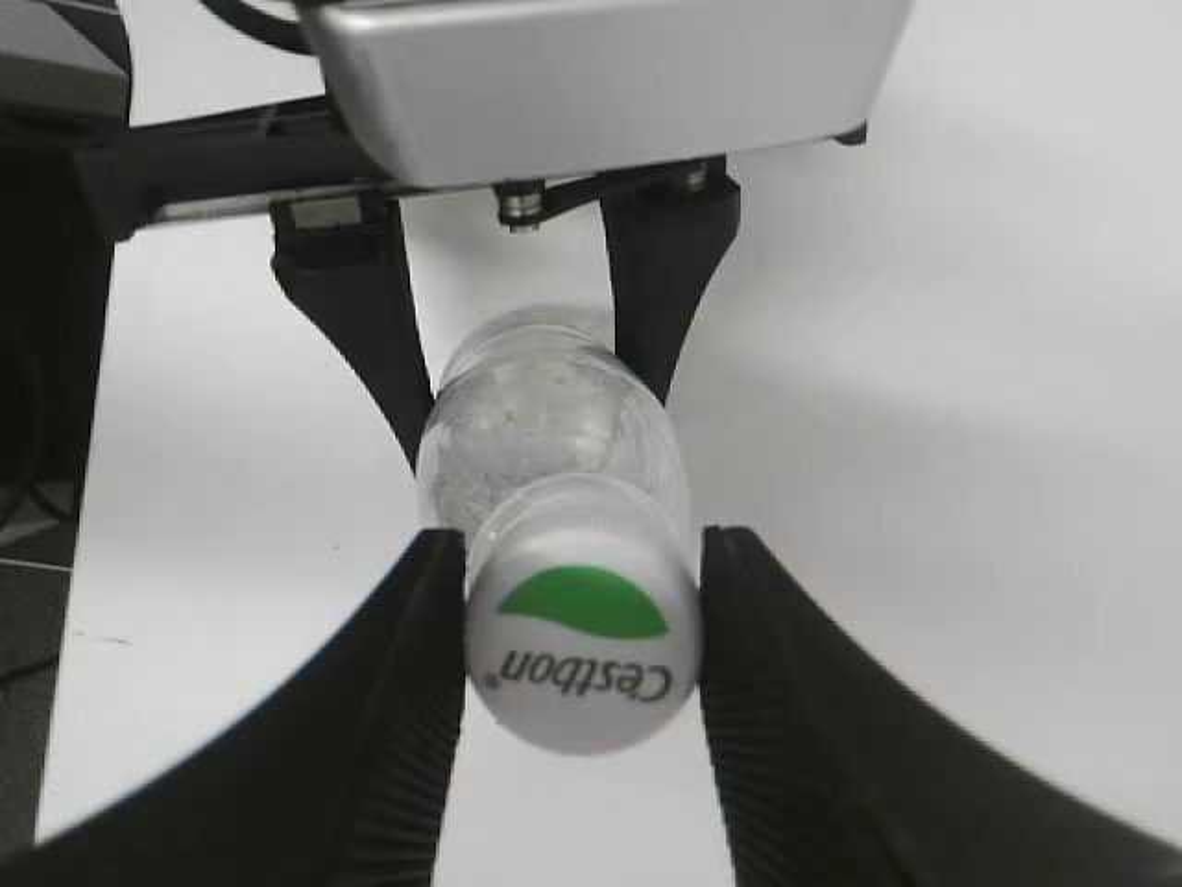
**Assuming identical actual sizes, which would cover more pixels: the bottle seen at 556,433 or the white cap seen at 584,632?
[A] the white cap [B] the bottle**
[A]

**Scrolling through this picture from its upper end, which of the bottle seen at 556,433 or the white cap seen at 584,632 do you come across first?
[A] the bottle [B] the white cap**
[A]

